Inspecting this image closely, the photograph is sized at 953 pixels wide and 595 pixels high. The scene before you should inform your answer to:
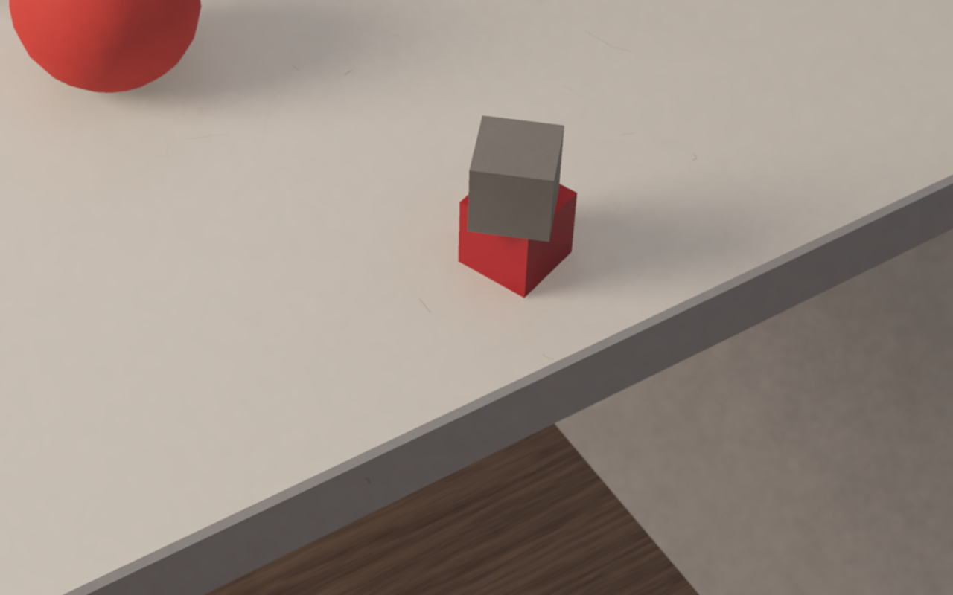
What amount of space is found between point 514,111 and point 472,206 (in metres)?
0.097

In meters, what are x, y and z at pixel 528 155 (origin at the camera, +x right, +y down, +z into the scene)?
(0.016, -0.043, 0.518)

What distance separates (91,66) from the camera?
1.905 feet

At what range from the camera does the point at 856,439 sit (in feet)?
3.726

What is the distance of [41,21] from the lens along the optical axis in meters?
0.575

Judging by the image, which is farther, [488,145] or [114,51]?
[114,51]

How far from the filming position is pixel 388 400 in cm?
51.8

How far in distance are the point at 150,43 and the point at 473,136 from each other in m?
0.115

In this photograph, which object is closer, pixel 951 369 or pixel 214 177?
pixel 214 177

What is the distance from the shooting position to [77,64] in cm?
58.0

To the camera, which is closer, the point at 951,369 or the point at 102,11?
the point at 102,11

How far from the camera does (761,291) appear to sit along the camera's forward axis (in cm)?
56.9

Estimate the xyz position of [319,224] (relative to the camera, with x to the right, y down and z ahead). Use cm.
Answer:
(-5.2, -2.4, 56.9)

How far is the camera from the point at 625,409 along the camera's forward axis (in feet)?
4.641

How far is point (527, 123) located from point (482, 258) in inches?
1.91

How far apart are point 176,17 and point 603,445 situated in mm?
945

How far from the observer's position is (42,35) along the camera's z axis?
57.7 centimetres

